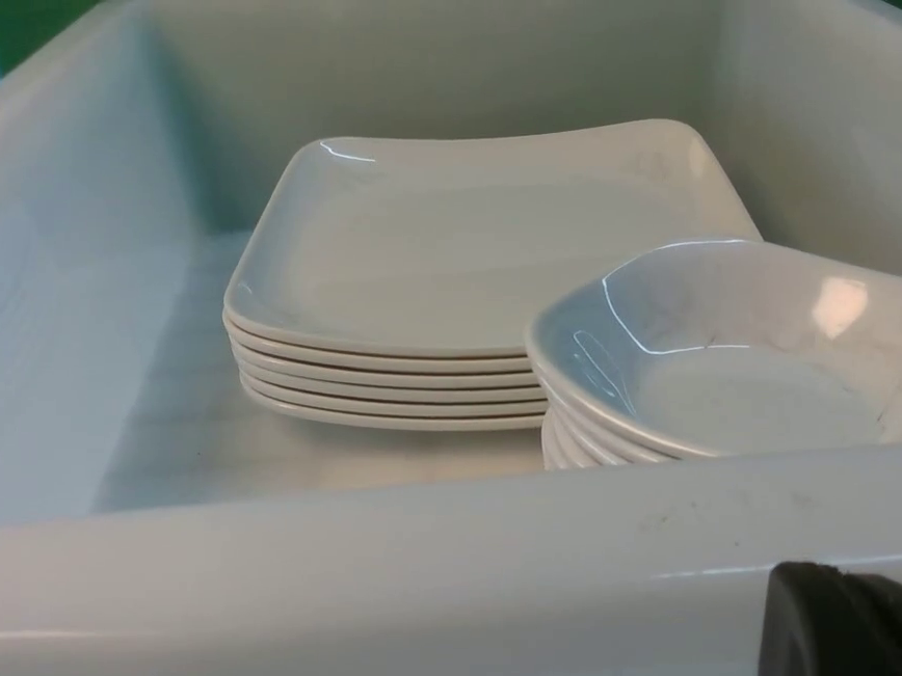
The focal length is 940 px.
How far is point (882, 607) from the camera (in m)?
0.10
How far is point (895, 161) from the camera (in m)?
0.39
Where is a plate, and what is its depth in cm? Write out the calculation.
Pixel: (424, 237)
Edge pixels: (241, 257), (755, 228)
Apparent span = √((755 − 241)² + (257 − 228)²) = 515 px
Actual span ≈ 23.6 cm
Distance from the camera = focal length × actual span / apparent span = 940 × 23.6 / 515 = 43.1 cm
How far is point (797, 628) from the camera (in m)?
0.10
